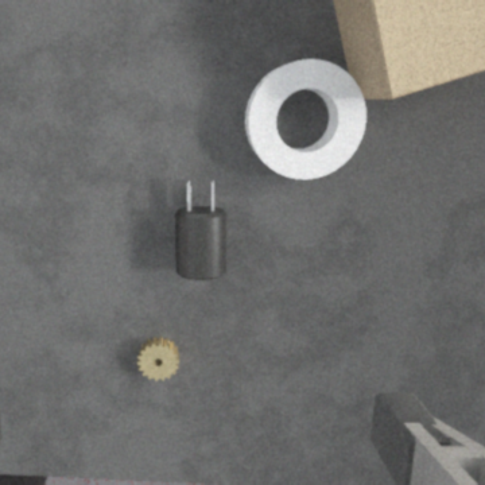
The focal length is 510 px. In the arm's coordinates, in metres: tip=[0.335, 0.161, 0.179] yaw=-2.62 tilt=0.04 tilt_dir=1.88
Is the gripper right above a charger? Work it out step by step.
Charger: pixel (201, 240)
Going straight down, the gripper lands at: (189, 229)
Offset right in the image ≈ 0.007 m
Offset up in the image ≈ -0.006 m
Image right, in the arm's axes = (cos(yaw), sin(yaw)) = (cos(-2.62), sin(-2.62)) = (-0.867, -0.498)
Image up, in the arm's axes = (-sin(yaw), cos(yaw)) = (0.498, -0.867)
Move = offset right × image right + offset up × image up = 0.007 × (-0.867, -0.498) + (-0.006) × (0.498, -0.867) = (-0.009, 0.002) m
Target = tip + move = (0.335, 0.161) + (-0.009, 0.002) = (0.326, 0.163) m
Distance to move = √((-0.009)² + 0.002²) = 0.009 m
Lined up (within 0.02 m)? 0.009 < 0.02, so yes
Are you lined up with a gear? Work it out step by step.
Gear: pixel (158, 359)
Going straight down, the gripper lands at: (189, 229)
Offset right in the image ≈ -0.019 m
Offset up in the image ≈ -0.089 m
Image right, in the arm's axes = (cos(yaw), sin(yaw)) = (cos(-2.62), sin(-2.62)) = (-0.867, -0.498)
Image up, in the arm's axes = (-sin(yaw), cos(yaw)) = (0.498, -0.867)
Move = offset right × image right + offset up × image up = -0.019 × (-0.867, -0.498) + (-0.089) × (0.498, -0.867) = (-0.028, 0.087) m
Target = tip + move = (0.335, 0.161) + (-0.028, 0.087) = (0.307, 0.248) m
Distance to move = √((-0.028)² + 0.087²) = 0.091 m
Lined up (within 0.02 m)? 0.091 ≥ 0.02, so no
